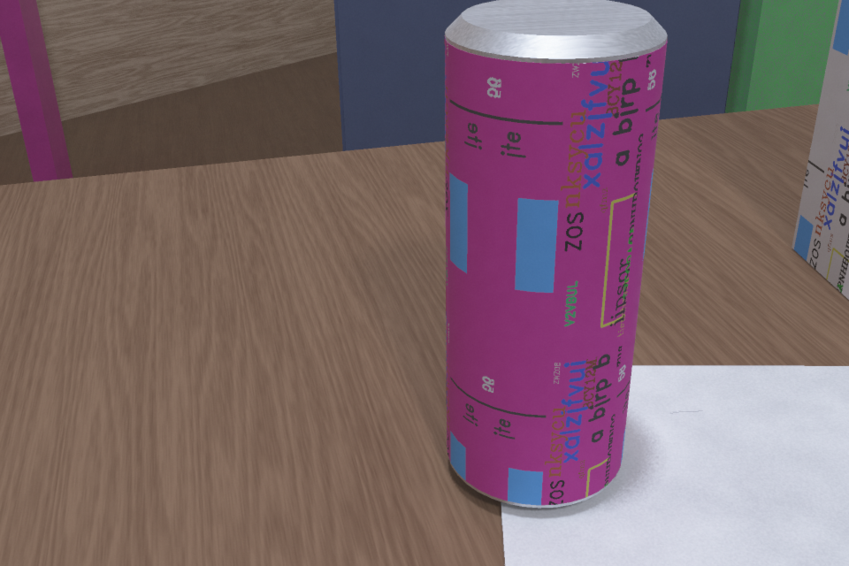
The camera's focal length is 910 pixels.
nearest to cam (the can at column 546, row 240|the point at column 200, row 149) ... the can at column 546, row 240
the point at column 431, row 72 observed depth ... 157 cm
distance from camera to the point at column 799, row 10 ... 170 cm
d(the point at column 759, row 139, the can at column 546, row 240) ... 38 cm
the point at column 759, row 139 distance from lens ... 55 cm
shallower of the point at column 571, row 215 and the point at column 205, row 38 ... the point at column 571, row 215
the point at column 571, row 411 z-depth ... 24 cm
